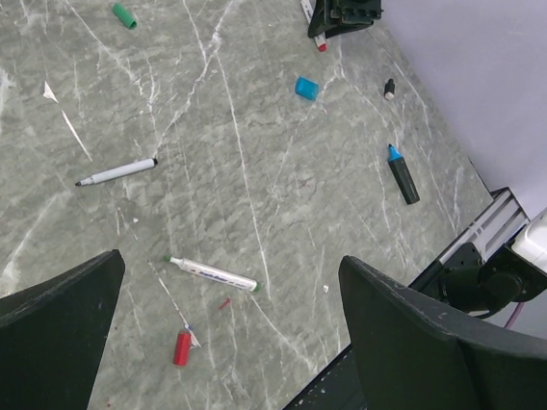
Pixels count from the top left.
### Using only one horizontal arrow key, which one, left or right, walks a crosshair from the green cap at 124,15 onto the green-ended white pen at 212,273?
right

### Which half of a non-mirrored copy of this photo contains the red cap at 182,347, left or right?
left

### Would shifting the gripper to the left, as the camera sees it, shrink its sideways misalignment with the red cap at 182,347?
yes

### A scanner reads this picture one horizontal line at a time, beginning with the top line. Which of the green cap at 124,15 or the red cap at 182,347 does it reach first?
the green cap

### Counting the green-ended white pen at 212,273 and the green cap at 124,15, how many lie further right in the image than the green cap at 124,15: none or one?
one

### Is the gripper's left side, from the camera's view, the side facing the black-tipped white pen at 117,171?
yes

